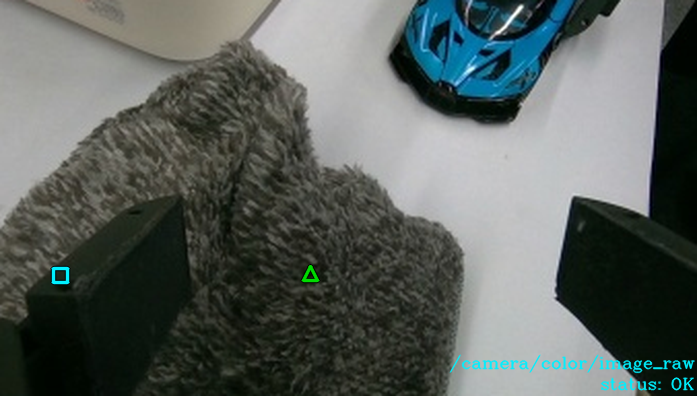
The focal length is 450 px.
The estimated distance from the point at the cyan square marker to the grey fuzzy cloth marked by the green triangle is 5.7 centimetres.
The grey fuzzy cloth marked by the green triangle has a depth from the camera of 10.8 centimetres.
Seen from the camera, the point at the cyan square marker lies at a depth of 6.0 centimetres.
